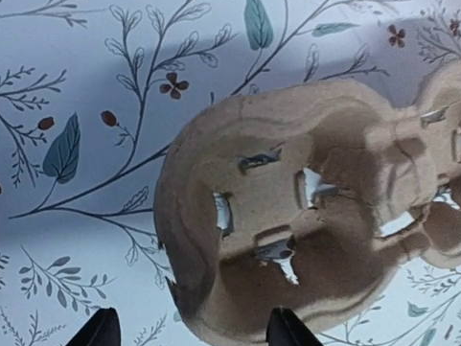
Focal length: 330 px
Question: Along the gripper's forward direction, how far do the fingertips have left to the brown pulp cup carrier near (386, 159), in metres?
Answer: 0.044

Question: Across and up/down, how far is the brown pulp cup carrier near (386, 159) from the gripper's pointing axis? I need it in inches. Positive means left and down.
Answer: -3.1, -1.4

